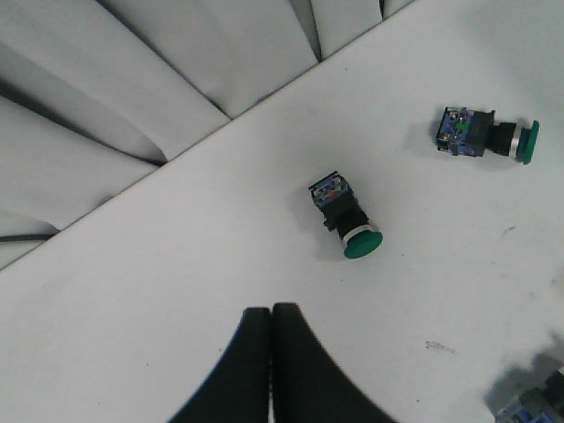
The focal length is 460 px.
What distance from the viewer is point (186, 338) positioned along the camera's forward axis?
475mm

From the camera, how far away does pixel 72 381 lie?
50.5 cm

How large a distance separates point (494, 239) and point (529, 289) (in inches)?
1.88

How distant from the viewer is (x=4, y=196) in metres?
0.420

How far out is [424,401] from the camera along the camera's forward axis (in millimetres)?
392

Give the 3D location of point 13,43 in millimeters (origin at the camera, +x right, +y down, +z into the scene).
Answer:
(-162, -101, 275)

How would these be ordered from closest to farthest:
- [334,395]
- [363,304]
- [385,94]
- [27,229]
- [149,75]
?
[334,395] → [149,75] → [363,304] → [385,94] → [27,229]

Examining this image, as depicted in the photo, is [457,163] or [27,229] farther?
[27,229]

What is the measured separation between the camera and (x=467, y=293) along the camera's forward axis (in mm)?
398

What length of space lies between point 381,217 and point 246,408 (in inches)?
15.08

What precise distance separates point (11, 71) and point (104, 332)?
0.291 metres

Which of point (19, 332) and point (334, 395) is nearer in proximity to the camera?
point (334, 395)

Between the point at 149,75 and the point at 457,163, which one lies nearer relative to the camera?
the point at 149,75

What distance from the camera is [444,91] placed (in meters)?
0.445

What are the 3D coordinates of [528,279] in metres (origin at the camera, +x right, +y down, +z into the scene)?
(0.205, 0.056, 0.385)

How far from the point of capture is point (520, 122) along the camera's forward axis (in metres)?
0.415

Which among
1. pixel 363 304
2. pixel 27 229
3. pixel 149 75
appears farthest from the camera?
pixel 27 229

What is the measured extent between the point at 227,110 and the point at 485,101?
262 mm

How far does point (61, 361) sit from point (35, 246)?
0.464 ft

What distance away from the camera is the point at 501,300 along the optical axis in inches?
15.27

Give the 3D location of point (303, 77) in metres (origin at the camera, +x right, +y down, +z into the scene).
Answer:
(0.023, -0.148, 0.500)

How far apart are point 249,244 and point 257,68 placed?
17.7 centimetres

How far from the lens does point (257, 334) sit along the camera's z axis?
0.095 metres
